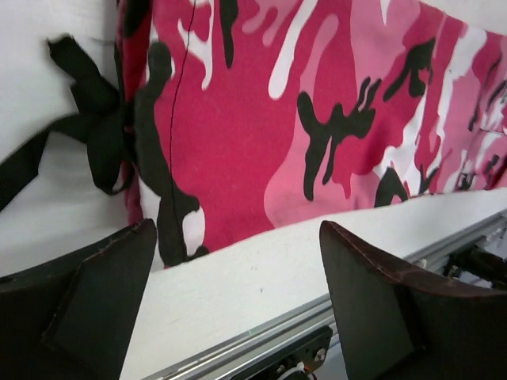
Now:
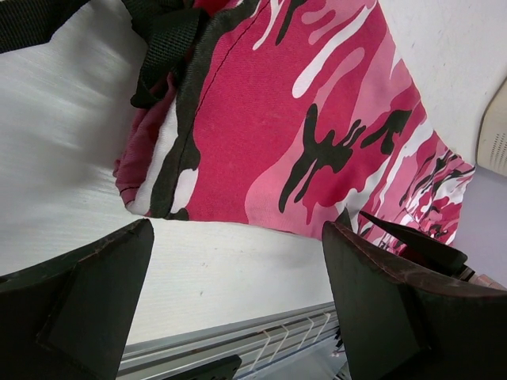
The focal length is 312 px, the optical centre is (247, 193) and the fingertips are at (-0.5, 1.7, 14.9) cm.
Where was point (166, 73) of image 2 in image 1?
[118, 164]
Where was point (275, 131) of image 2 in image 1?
[268, 137]
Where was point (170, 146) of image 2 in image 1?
[156, 211]
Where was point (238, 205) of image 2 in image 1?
[257, 216]
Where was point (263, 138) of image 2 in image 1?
[258, 148]
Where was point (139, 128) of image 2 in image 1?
[129, 206]
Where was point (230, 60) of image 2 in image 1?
[180, 112]
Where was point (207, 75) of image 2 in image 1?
[160, 139]
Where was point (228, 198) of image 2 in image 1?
[245, 215]
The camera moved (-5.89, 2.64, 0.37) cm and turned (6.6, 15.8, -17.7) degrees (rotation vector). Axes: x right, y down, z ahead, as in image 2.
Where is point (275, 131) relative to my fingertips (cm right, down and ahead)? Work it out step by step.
In image 1: (268, 137)
Lens distortion: small
Without the rotation = (268, 137) rotated by (-6.6, -15.8, 17.7) degrees = (193, 168)
Shift in x = 193 − 275 = -82 px
Pixels from centre = 193 − 247 = -54 px
Depth = (focal length × move right − pixels from centre × move ahead) ÷ shift = (312 × (-5.89) − (-54) × 0.37) ÷ (-82) = (-1837.68 − (-19.98)) ÷ (-82) = -1817.7 ÷ (-82) = 22.2 cm
Right of the camera = (x − centre x) × depth ÷ focal length = (275 − 247) × 22.2 ÷ 312 = 2.0 cm
Down from the camera = (y − centre y) × depth ÷ focal length = (131 − 193) × 22.2 ÷ 312 = -4.4 cm
Offset = (right, down, depth) − fingertips = (2.0, -4.4, 22.2) − (-0.5, 1.7, 14.9) = (2.5, -6.1, 7.3) cm
Between the fingers? no
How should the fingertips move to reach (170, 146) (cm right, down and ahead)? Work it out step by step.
In image 1: (156, 211)
Lens distortion: small
Without the rotation = (156, 211) rotated by (-6.6, -15.8, 17.7) degrees = (44, 205)
Shift in x = 44 − 170 = -126 px
Pixels from centre = 44 − 247 = -203 px
Depth = (focal length × move right − pixels from centre × move ahead) ÷ shift = (312 × (-5.89) − (-203) × 0.37) ÷ (-126) = (-1837.68 − (-75.11)) ÷ (-126) = -1762.57 ÷ (-126) = 14.0 cm
Right of the camera = (x − centre x) × depth ÷ focal length = (170 − 247) × 14.0 ÷ 312 = -3.5 cm
Down from the camera = (y − centre y) × depth ÷ focal length = (146 − 193) × 14.0 ÷ 312 = -2.1 cm
Offset = (right, down, depth) − fingertips = (-3.5, -2.1, 14.0) − (-0.5, 1.7, 14.9) = (-3.0, -3.8, -0.9) cm
Between the fingers? no
